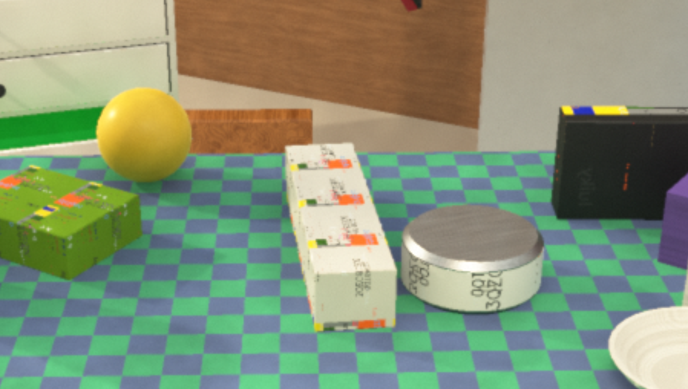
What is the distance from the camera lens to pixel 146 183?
3.027ft

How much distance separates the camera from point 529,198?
904mm

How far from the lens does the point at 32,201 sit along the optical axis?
82.3 centimetres

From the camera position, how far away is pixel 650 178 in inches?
33.85

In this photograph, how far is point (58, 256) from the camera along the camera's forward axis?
0.786 m

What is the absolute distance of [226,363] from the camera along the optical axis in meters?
0.707
